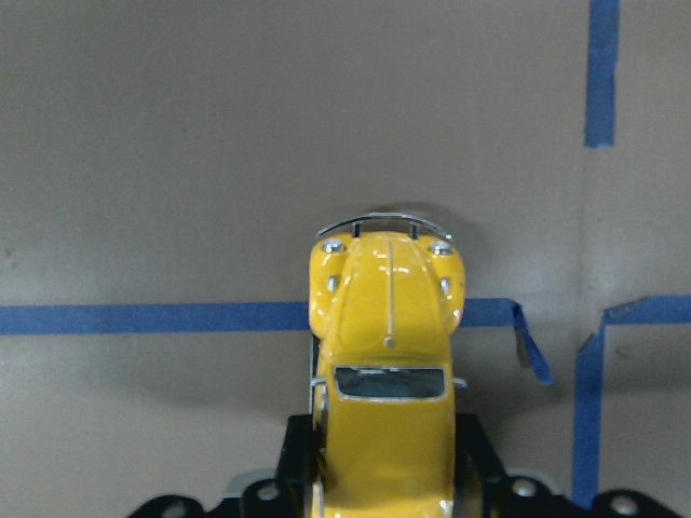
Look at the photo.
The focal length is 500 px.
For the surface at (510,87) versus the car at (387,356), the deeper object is the surface at (510,87).
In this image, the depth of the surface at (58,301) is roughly 17.3 cm.
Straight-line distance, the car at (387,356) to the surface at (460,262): 3.7 cm.
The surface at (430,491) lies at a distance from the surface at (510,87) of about 12.9 cm.
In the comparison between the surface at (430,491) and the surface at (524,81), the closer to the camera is the surface at (430,491).
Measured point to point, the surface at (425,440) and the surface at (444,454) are 0.7 cm apart.
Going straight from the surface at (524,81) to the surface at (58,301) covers 17.7 cm.
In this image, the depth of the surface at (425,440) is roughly 13.2 cm.
